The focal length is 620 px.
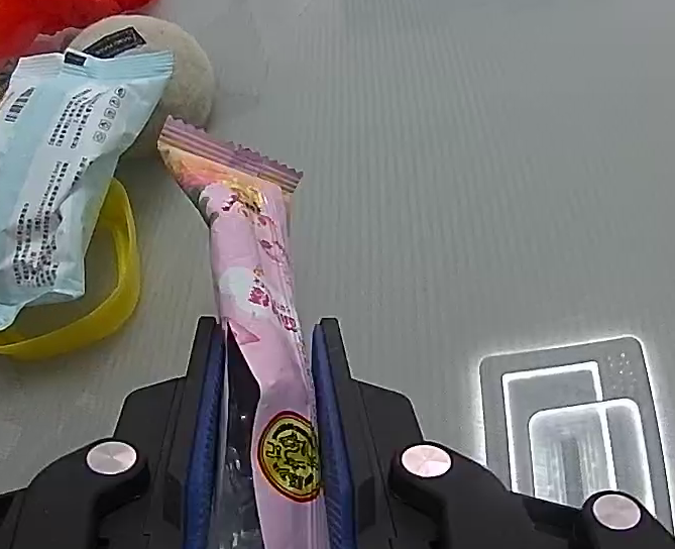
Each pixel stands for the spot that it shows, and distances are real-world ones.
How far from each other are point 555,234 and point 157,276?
5.32 inches

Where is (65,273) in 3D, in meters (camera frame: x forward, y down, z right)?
(0.180, 0.001, -0.084)

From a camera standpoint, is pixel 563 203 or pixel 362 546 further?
pixel 563 203

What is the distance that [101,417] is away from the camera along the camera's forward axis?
0.601 ft

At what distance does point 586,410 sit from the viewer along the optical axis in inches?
6.12

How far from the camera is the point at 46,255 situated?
7.08 inches

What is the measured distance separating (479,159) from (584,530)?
0.16m

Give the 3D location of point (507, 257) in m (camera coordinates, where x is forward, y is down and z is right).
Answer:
(0.188, -0.004, 0.053)

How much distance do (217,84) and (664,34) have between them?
207mm

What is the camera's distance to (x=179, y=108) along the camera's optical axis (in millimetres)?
231

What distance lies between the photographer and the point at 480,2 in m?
0.27

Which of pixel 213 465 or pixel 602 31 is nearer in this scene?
pixel 213 465

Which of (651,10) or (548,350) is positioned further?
(651,10)

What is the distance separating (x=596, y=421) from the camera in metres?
0.15

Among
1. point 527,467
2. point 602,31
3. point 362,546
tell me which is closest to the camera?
point 362,546

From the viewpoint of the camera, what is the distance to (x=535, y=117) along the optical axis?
0.722ft

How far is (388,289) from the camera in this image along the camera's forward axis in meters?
0.19

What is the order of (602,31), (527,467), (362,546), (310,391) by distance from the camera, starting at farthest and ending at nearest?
(602,31) > (527,467) > (310,391) > (362,546)

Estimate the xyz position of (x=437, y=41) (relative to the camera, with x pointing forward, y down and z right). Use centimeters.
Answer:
(25.7, -10.1, 4.6)

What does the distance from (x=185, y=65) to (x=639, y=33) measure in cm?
19.8

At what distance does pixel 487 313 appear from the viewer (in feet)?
0.59

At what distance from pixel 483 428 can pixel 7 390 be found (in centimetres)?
15.8

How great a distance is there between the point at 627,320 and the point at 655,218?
0.04 metres
